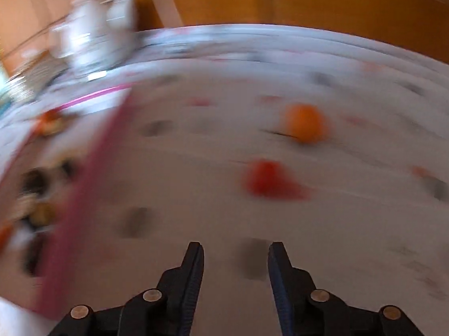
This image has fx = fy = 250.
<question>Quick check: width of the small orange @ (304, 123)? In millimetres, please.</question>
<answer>Just about 39 millimetres.</answer>
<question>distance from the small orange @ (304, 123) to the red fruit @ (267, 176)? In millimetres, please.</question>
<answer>Close to 66 millimetres.</answer>
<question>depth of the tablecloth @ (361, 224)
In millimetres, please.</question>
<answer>Approximately 169 millimetres.</answer>
